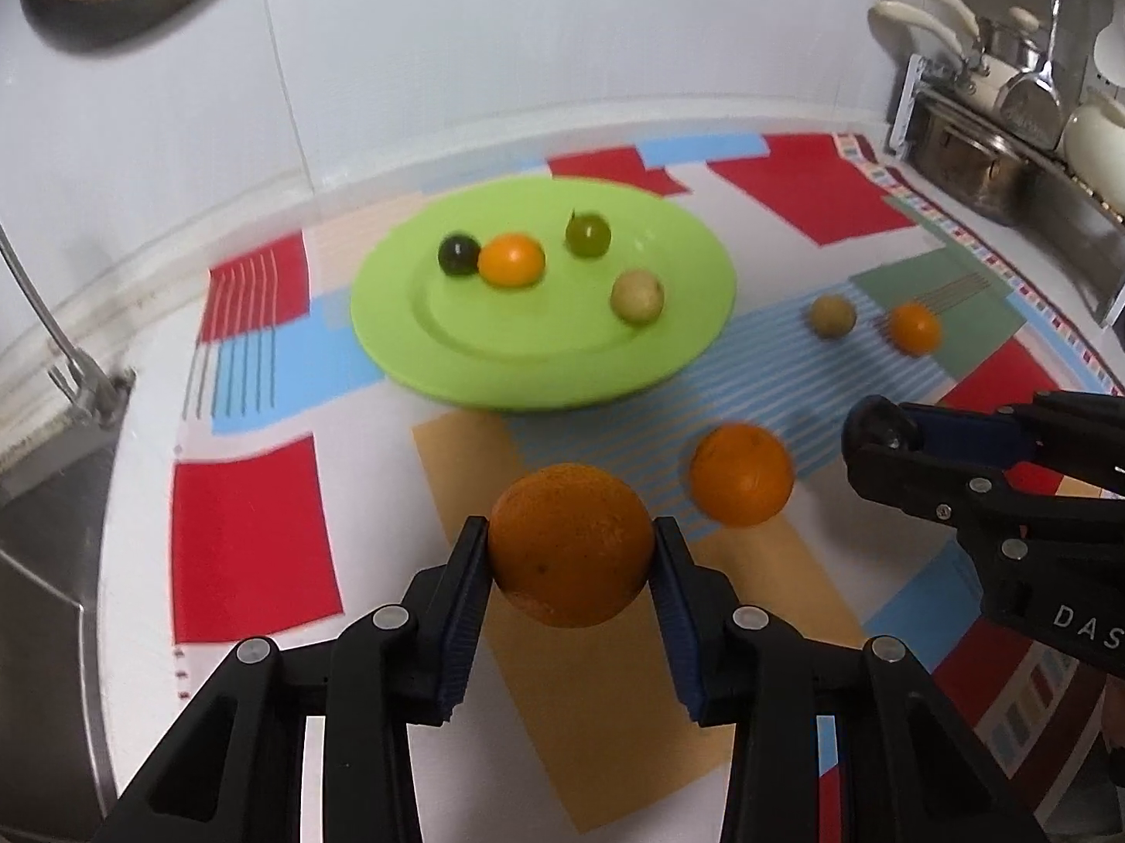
1. Is the brown fruit located at (568, 530) less than 2 cm in width?
no
2. How should the green plate located at (546, 346) be displaced, using the camera's left/right, up/down and forward/back directions, so that it sits where the smaller orange located at (512, 258) is? Answer in cm. Roughly is fine.
left by 2 cm; up by 5 cm; forward by 1 cm
3. Is the smaller orange located at (512, 258) thinner than 6 cm in width?
yes
4. As the camera sees it, how much left or right, up or down, and forward or back does the green plate located at (546, 346) need to travel to get to the brown fruit located at (568, 530)? Answer in cm. Roughly is fine.
right by 1 cm; down by 6 cm; back by 14 cm
